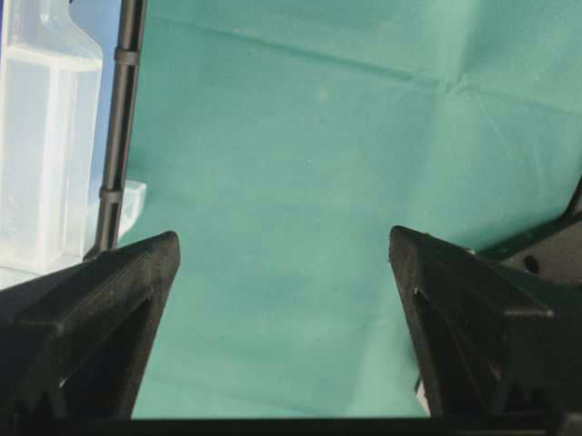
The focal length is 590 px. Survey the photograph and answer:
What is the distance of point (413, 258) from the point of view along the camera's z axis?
140 millimetres

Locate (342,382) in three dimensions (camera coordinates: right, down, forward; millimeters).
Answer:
(37, 108, 406)

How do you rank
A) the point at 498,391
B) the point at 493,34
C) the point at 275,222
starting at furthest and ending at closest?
the point at 275,222 → the point at 493,34 → the point at 498,391

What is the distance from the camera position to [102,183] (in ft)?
0.84

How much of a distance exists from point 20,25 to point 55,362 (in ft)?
0.43

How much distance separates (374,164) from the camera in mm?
344

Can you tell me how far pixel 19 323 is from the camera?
3.53 inches

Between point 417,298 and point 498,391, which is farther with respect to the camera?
point 417,298

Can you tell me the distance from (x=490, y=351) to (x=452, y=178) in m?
0.26

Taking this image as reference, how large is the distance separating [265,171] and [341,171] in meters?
0.04

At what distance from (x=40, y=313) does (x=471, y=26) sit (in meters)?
0.28

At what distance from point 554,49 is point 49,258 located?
26.8 centimetres

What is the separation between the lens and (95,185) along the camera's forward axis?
0.26 meters

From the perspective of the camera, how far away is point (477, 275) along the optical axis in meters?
0.11

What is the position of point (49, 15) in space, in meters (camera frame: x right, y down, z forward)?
(-0.075, -0.066, 0.184)

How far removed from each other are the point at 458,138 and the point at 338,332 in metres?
0.15

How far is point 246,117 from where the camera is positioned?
33.9 cm

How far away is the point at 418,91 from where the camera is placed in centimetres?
32.6

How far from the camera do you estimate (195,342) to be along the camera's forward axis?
403 mm

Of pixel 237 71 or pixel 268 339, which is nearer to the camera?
pixel 237 71

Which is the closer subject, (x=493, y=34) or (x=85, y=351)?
(x=85, y=351)

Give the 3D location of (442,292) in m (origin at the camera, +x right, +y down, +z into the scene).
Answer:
(0.032, 0.014, 0.121)

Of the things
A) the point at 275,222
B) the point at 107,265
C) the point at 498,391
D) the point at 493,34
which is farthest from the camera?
the point at 275,222
